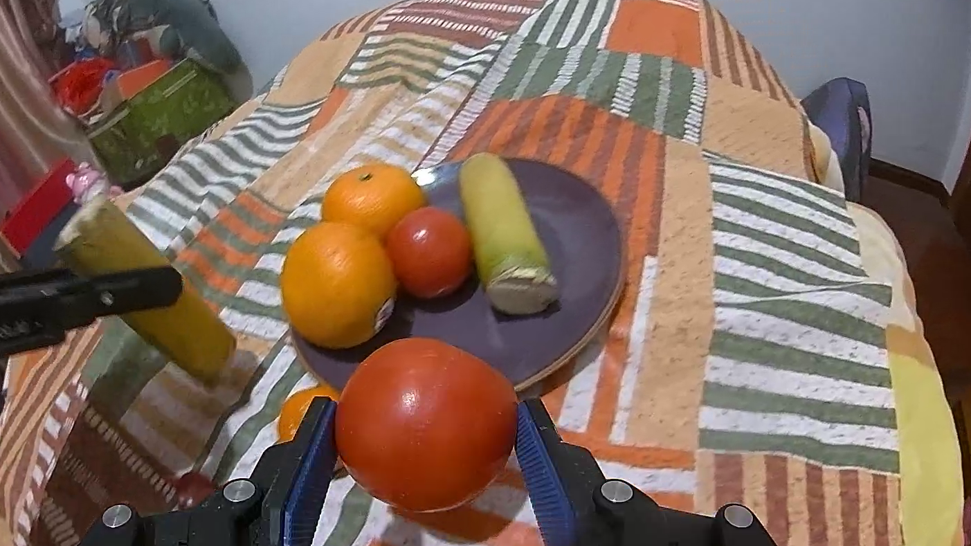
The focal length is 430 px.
With pixel x increasing to the right, is the image centre's x minus the big orange at pixel (338,276)'s x-coordinate positive or negative? -> positive
To centre the big orange at pixel (338,276) in view, should the wrist camera pan left or right? -> left
